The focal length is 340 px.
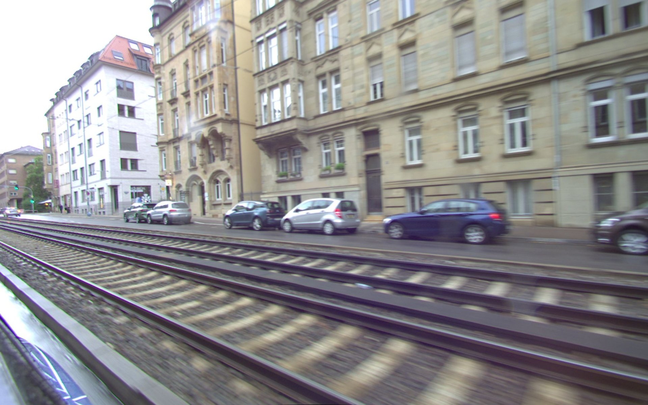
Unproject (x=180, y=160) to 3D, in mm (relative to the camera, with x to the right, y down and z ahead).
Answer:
(-13533, -3872, 32862)

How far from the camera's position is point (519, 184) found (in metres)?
14.1

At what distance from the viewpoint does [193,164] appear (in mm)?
30866

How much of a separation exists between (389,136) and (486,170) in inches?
198

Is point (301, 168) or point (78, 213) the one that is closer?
point (301, 168)

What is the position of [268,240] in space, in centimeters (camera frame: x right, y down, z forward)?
(-193, 143, 1280)

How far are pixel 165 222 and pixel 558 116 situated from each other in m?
23.5

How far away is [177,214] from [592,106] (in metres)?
23.7

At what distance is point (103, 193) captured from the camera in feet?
152

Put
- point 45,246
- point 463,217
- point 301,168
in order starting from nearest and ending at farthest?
1. point 463,217
2. point 45,246
3. point 301,168

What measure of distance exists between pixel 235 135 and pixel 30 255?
1689 centimetres

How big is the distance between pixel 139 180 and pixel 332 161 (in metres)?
34.9

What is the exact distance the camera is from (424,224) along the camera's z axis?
1144 centimetres

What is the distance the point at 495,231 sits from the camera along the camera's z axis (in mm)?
10075

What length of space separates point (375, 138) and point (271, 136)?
6586mm

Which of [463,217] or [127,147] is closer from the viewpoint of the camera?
[463,217]

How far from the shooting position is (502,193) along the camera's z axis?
46.2 ft

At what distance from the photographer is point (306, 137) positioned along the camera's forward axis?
21068 millimetres

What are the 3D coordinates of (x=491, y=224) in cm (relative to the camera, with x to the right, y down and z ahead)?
(522, 69, 1020)

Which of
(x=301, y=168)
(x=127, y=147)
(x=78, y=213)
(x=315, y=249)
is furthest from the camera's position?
(x=78, y=213)

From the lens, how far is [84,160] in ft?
166

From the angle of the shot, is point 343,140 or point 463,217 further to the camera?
point 343,140

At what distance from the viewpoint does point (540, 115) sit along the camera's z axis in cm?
1313
